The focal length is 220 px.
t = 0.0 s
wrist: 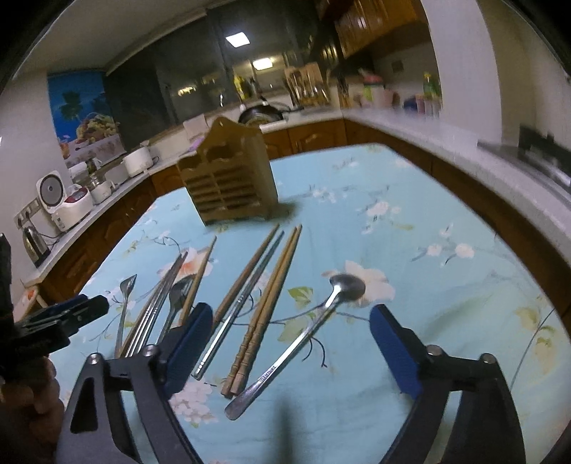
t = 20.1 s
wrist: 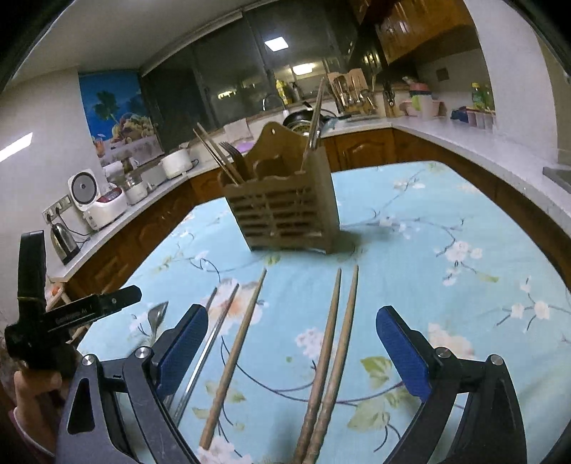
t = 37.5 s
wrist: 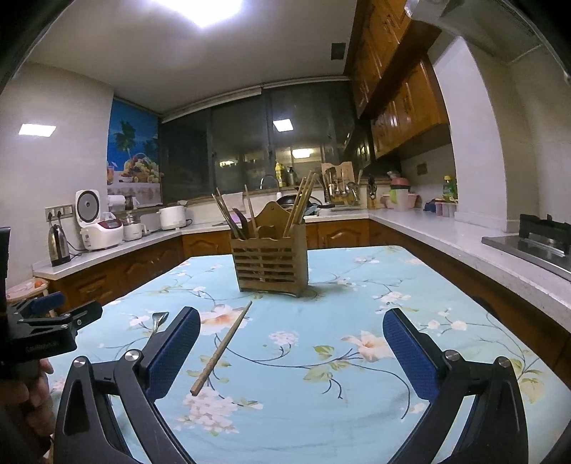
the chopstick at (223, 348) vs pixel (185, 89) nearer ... chopstick at (223, 348)
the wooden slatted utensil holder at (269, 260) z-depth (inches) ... 16.7
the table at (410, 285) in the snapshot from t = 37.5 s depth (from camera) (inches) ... 15.2
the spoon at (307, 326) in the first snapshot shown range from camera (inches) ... 7.3
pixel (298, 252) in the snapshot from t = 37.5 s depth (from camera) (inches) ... 16.3
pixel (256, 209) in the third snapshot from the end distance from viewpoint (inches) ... 13.9
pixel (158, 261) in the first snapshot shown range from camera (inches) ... 13.5
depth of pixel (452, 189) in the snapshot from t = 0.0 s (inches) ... 14.6
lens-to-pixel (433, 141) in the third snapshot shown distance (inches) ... 41.1
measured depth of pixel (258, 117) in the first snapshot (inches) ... 48.8
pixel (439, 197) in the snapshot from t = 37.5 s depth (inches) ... 50.3
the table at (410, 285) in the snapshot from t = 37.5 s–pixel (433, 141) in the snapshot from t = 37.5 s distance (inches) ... 46.3
